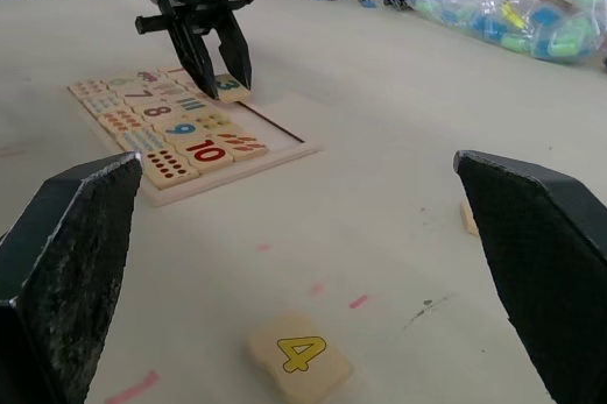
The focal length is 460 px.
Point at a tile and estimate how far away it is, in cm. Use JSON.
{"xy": [305, 362], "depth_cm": 17.4}
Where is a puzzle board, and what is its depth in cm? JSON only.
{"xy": [199, 143], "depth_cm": 31.2}
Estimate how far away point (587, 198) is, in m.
0.072
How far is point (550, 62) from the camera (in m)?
0.545
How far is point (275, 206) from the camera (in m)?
0.261
